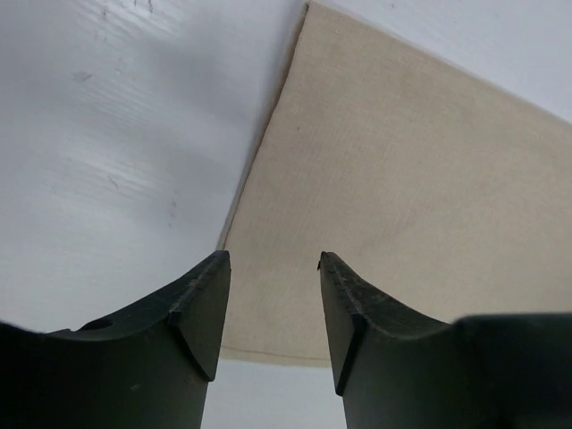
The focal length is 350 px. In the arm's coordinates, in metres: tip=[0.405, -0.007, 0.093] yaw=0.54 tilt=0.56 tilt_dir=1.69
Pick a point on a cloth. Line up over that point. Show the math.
Cloth: pixel (398, 164)
Where the gripper would land: (246, 197)
Error right in the image ≈ 0.106 m
Error up in the image ≈ 0.015 m
Image right, in the arm's axes = (cos(yaw), sin(yaw)) = (cos(0.54), sin(0.54)) = (0.858, 0.514)
Image up, in the arm's axes = (-sin(yaw), cos(yaw)) = (-0.514, 0.858)
Move = error right × image right + error up × image up = 0.106 × (0.858, 0.514) + 0.015 × (-0.514, 0.858) = (0.083, 0.067) m
Goal = tip + move = (0.405, -0.007) + (0.083, 0.067) = (0.488, 0.060) m
Distance to move = √(0.083² + 0.067²) = 0.107 m
Already lined up (within 0.02 m)? 0.107 ≥ 0.02, so no
